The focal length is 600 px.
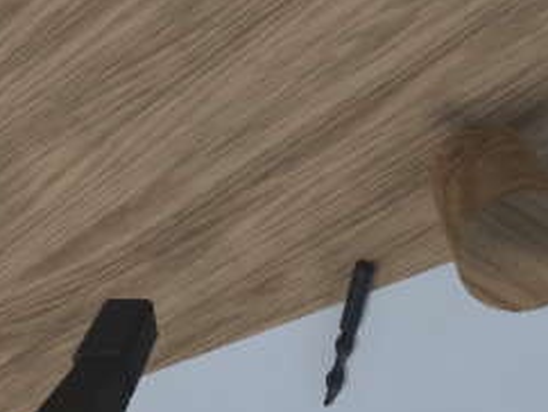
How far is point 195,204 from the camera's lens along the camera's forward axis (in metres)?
0.320

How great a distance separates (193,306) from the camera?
351 millimetres

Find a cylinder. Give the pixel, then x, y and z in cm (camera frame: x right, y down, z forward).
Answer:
[508,220], at (8.9, 0.6, 22.1)

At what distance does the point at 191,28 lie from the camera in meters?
0.276

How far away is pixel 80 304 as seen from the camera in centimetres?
35.6

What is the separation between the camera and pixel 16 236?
1.110 feet

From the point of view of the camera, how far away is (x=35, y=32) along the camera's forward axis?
0.933 ft
